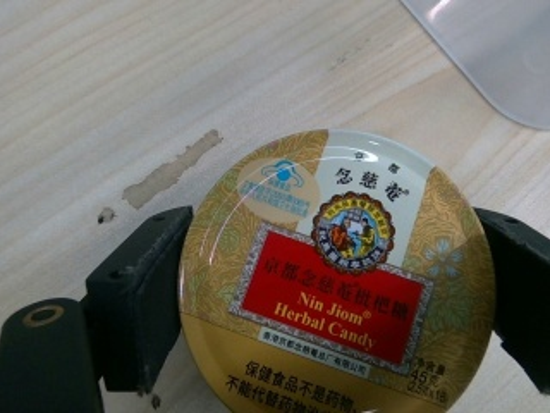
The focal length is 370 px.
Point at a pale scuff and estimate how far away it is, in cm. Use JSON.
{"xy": [172, 171], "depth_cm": 12.8}
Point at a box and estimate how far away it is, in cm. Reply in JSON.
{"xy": [542, 52], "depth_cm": 14.7}
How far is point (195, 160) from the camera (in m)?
0.129
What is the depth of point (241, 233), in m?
0.076
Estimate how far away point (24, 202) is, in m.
0.123
